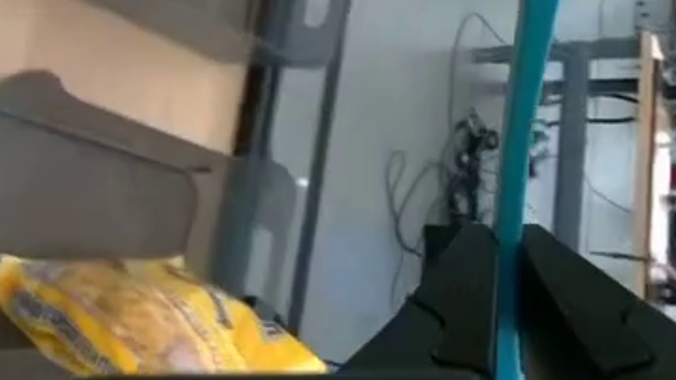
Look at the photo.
### Find the depth of the spot at (547, 360). Give it in cm. Don't use digits.
Eight centimetres

### From where the camera stands, is the spot at (142, 157) or the spot at (669, 332) closer?
The spot at (669, 332)

### distance the spot at (669, 332) and the spot at (142, 157)
Give it in cm. Don't use digits.
Thirty-nine centimetres

### Between the spot at (434, 136) and the spot at (125, 324), what's closest to the camera?
The spot at (125, 324)

### Which of these is closer to the viewer: the spot at (356, 6) or the spot at (8, 8)?
The spot at (8, 8)

